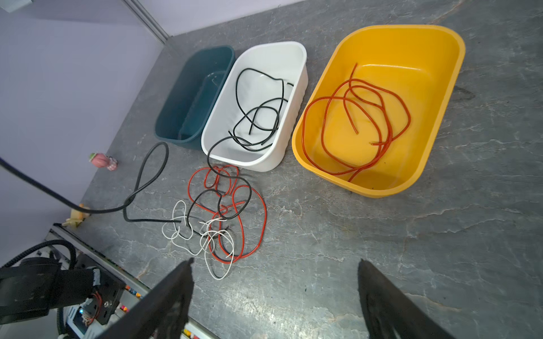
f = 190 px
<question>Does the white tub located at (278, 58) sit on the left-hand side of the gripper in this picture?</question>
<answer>No</answer>
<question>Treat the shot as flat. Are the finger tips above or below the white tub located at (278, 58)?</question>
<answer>Below</answer>
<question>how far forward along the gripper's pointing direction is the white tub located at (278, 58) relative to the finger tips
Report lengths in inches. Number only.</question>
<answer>15.2</answer>
